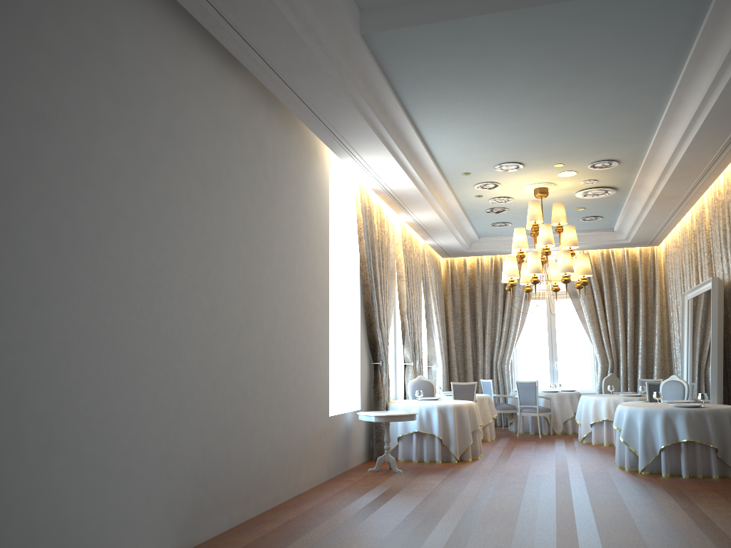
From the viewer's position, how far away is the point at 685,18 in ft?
17.9

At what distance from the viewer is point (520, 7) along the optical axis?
5.28 metres

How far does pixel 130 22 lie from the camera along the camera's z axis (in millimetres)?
4471

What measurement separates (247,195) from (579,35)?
11.1 feet

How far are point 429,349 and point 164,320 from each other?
1010cm

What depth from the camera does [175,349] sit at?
4806mm

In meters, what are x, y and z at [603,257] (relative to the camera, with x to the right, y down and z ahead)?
(5.53, -0.39, 14.72)

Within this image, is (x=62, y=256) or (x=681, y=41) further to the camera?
(x=681, y=41)

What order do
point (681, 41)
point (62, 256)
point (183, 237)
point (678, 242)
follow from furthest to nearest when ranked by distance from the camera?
point (678, 242) → point (681, 41) → point (183, 237) → point (62, 256)

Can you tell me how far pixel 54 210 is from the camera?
3.69m

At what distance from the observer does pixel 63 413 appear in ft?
12.1

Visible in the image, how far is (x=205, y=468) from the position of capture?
202 inches

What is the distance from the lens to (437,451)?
9175mm

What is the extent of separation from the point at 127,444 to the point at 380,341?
582 cm

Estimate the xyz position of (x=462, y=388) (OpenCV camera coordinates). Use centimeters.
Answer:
(172, 203, 1120)

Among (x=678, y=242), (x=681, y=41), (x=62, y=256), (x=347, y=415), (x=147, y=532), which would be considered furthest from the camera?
(x=678, y=242)

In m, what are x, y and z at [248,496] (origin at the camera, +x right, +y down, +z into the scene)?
(-1.08, 2.04, 5.81)

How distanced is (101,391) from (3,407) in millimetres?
739

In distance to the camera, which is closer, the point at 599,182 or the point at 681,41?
the point at 681,41

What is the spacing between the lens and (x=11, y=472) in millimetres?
3317

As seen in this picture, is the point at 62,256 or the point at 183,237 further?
the point at 183,237

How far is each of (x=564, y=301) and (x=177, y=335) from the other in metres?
18.4

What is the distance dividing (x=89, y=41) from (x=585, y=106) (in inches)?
212
